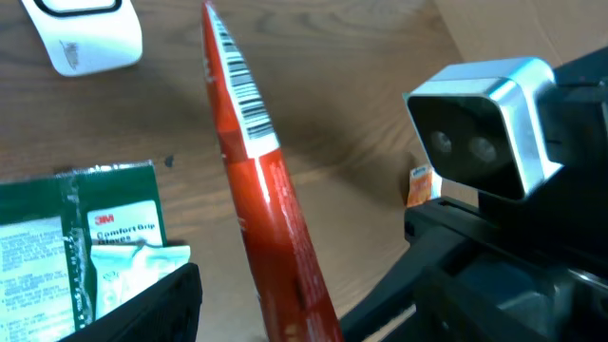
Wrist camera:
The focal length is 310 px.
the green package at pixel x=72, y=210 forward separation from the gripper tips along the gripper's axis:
6.7 inches
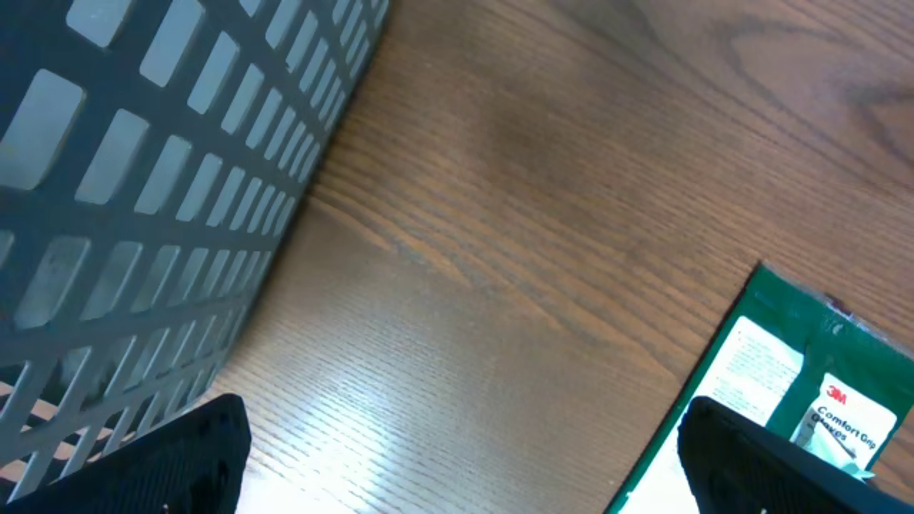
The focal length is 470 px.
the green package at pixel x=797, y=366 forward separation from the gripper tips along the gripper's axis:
7.2 inches
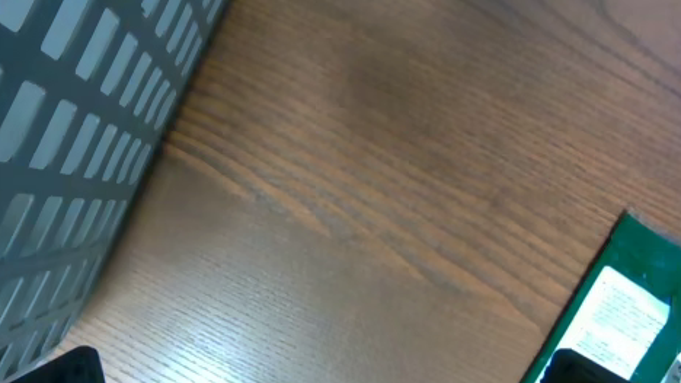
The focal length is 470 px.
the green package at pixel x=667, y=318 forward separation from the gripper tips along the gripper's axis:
7.2 inches
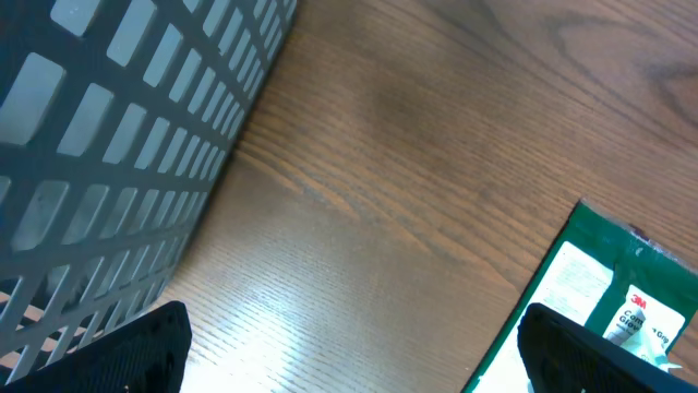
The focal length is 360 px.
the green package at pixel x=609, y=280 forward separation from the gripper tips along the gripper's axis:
7.3 inches
